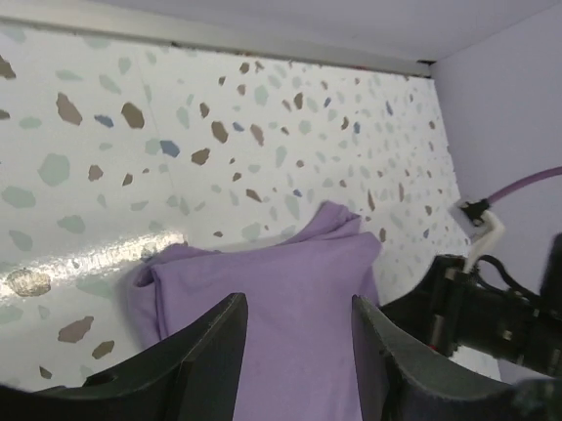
- left or right from the jaws to the cloth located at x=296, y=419: left
- TCP approach offset of the cloth (metres): 0.025
